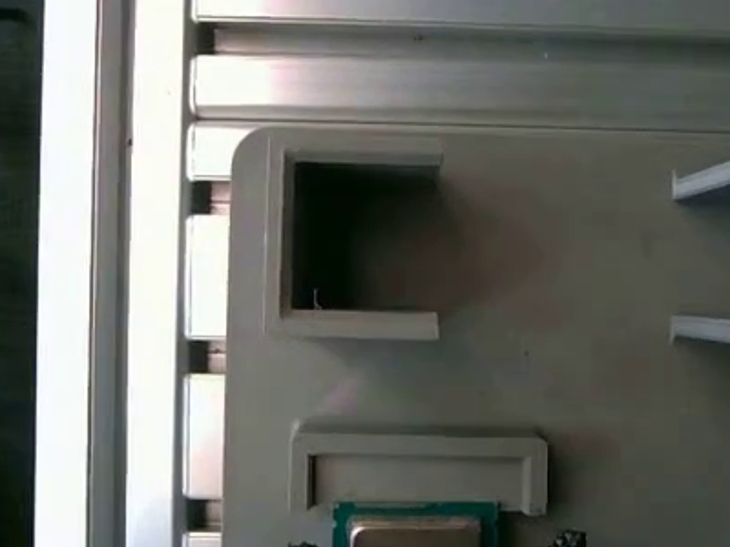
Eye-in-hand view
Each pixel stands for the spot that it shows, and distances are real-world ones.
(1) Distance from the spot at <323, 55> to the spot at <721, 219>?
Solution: 0.107m.
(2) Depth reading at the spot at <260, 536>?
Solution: 0.175m.
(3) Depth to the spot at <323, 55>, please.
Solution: 0.185m.
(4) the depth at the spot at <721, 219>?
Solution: 0.174m.
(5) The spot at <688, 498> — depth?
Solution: 0.174m.
